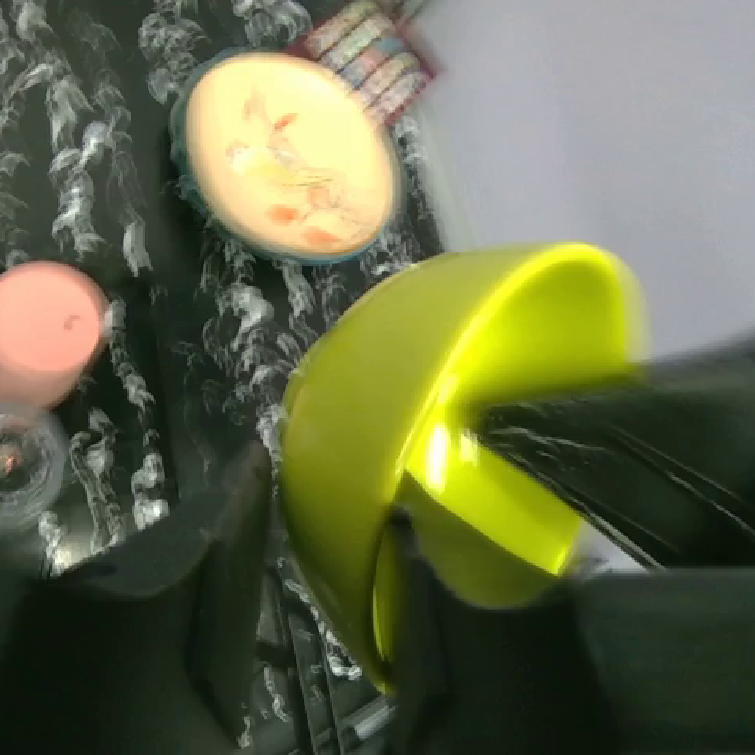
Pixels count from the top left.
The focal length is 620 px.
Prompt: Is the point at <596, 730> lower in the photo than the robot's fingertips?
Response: Yep.

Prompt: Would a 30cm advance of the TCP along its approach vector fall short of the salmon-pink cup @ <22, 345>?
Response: Nope.

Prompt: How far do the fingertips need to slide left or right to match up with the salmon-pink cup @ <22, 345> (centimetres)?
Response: Left: 16.1cm.

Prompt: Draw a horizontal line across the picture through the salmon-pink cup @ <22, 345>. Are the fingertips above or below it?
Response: Below.

